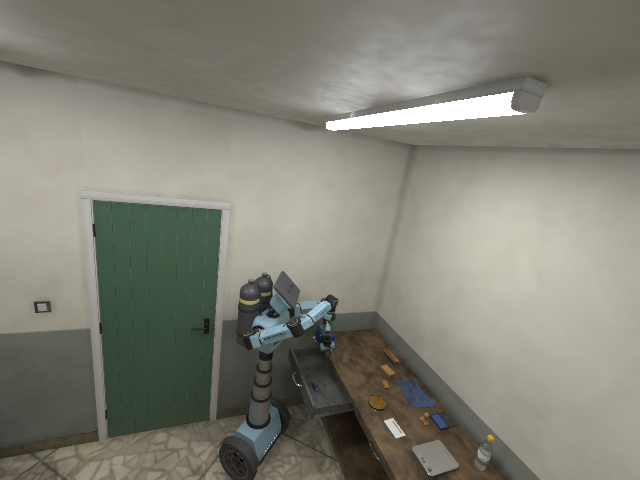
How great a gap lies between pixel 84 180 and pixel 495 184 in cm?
256.2

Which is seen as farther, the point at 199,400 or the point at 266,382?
the point at 199,400

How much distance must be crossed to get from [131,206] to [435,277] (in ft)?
7.33

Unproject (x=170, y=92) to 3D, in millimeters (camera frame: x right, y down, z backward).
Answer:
(-878, -867, -1684)

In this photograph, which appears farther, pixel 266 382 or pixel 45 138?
pixel 266 382

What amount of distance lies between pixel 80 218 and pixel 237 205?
978 mm

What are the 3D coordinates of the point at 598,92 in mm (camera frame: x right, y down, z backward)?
(631, -334, -649)

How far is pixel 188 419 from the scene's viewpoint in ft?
8.48

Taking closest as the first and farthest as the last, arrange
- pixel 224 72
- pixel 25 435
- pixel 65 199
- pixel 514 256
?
1. pixel 224 72
2. pixel 514 256
3. pixel 65 199
4. pixel 25 435

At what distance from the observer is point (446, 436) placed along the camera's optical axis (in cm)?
182.6

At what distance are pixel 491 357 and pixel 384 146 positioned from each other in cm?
172.5

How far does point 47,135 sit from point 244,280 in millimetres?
1512

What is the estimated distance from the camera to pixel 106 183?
183.1 centimetres

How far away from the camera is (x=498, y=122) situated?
111.2cm

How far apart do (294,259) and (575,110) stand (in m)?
1.97

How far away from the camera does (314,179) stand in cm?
229.7

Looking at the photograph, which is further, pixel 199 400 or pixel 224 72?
pixel 199 400

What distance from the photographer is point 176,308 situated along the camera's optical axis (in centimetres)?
223.6

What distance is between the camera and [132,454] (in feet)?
7.48

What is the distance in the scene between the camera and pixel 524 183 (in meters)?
1.62

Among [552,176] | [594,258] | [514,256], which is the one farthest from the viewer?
[514,256]

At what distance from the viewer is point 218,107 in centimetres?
191.4

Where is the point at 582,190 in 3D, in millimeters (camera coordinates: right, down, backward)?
(1255, -237, -1370)
